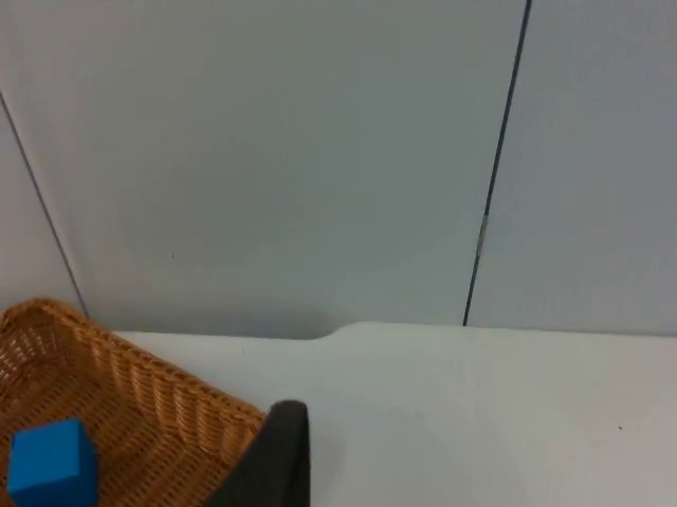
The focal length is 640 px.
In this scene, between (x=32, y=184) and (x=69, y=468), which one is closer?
(x=69, y=468)

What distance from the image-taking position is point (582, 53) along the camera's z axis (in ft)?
1.51

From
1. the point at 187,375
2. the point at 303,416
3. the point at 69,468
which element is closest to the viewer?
the point at 303,416

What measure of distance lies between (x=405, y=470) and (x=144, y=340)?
29.4cm

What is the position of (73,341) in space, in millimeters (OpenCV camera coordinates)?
(-242, 64, 595)

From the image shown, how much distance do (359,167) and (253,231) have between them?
124 millimetres

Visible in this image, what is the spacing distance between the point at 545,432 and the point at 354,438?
170 millimetres

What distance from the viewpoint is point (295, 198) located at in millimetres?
570

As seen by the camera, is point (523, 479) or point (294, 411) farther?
point (523, 479)

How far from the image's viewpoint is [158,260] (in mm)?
636

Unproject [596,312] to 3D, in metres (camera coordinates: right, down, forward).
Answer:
(0.258, 0.040, 0.647)

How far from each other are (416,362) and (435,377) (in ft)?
0.08

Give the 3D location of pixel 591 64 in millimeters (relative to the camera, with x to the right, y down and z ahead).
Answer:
(182, -149, 467)

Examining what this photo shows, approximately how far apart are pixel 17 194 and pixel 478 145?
0.41 metres

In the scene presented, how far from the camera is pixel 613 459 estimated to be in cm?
55.9

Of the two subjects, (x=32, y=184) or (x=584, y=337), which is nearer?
(x=32, y=184)

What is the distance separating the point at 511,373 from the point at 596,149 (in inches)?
9.02

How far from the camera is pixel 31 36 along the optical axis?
0.48 m

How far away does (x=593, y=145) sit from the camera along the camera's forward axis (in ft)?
1.68

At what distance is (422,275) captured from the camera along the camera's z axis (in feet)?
2.05

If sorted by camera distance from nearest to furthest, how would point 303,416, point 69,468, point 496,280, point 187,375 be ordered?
point 303,416
point 69,468
point 187,375
point 496,280

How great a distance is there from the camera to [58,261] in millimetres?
646

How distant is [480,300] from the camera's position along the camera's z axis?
645mm
